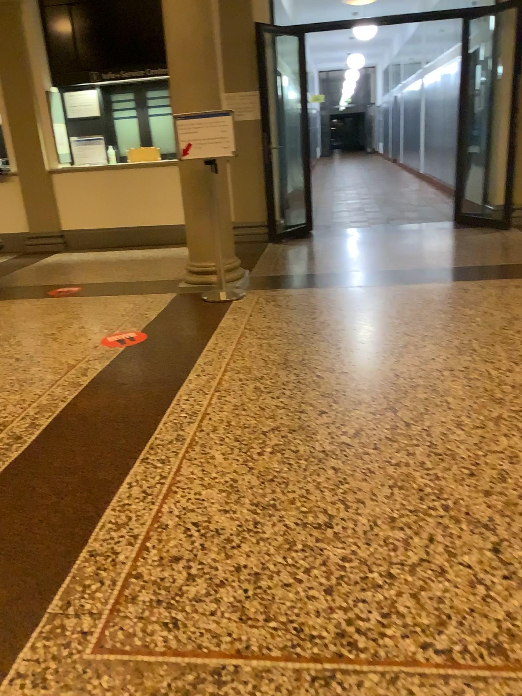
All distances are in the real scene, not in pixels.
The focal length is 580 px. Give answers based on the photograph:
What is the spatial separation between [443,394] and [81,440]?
1.61m

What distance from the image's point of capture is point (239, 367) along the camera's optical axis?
3.12 meters

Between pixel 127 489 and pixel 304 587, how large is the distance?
795 mm

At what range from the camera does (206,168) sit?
4406mm

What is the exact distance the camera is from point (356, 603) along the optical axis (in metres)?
1.50

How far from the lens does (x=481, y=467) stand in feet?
6.72

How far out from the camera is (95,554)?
1.75m

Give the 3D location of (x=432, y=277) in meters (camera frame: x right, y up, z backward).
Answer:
(1.36, 0.50, -4.55)

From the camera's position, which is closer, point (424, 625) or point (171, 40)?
point (424, 625)

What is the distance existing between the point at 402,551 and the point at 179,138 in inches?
137

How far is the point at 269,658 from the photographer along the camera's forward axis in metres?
1.36

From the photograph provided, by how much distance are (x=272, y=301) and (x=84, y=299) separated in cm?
161

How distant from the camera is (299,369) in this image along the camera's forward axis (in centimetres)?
303

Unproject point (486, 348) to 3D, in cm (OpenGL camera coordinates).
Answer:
(122, -4, -311)

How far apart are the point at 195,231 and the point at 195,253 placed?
197mm

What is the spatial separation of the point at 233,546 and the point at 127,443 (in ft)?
2.73

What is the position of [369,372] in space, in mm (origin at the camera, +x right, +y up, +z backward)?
(559, -163, -2934)

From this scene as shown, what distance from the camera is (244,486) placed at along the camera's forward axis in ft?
6.72

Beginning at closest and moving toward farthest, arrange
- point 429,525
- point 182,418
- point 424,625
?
point 424,625 < point 429,525 < point 182,418

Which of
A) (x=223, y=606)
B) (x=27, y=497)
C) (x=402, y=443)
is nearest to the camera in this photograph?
(x=223, y=606)

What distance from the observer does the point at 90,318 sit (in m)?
4.23

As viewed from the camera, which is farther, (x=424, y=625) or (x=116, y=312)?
(x=116, y=312)

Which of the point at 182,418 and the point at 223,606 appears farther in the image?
the point at 182,418
